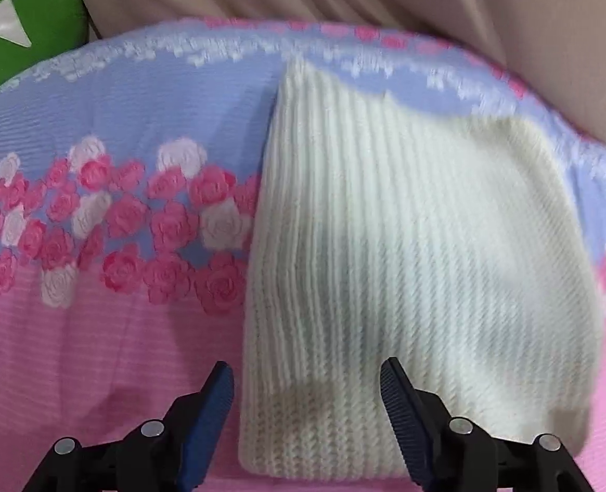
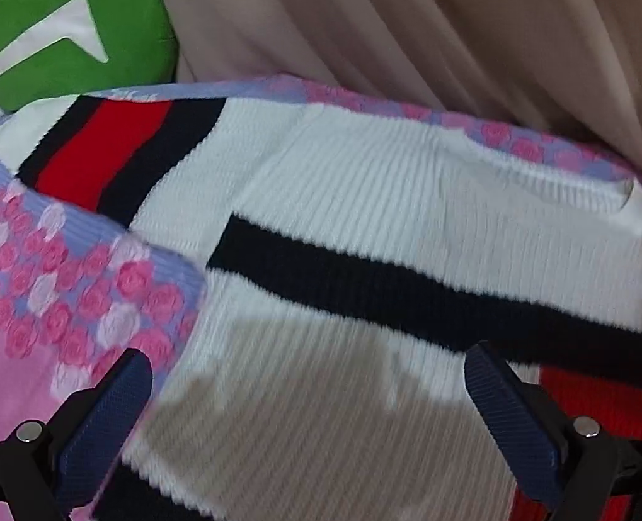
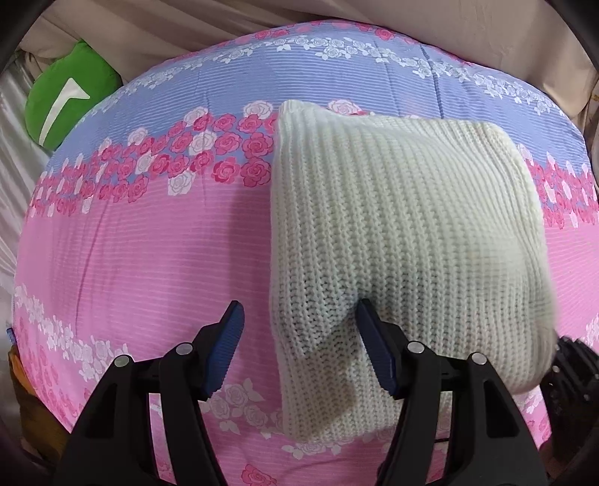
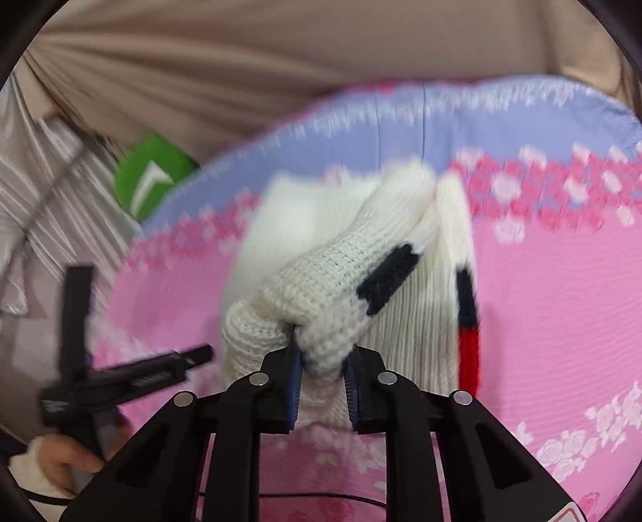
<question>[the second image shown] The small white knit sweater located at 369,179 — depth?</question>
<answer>286 mm</answer>
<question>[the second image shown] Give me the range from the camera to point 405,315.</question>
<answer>234 mm</answer>
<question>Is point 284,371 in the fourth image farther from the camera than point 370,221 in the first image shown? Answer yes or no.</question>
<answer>no</answer>
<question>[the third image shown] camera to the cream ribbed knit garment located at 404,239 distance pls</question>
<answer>114 mm</answer>
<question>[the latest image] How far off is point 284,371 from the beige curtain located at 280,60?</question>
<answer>557 mm</answer>
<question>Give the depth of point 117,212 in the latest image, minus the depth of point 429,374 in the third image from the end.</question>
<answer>541 mm</answer>
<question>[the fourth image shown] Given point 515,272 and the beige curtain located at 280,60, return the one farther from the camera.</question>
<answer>the beige curtain located at 280,60</answer>
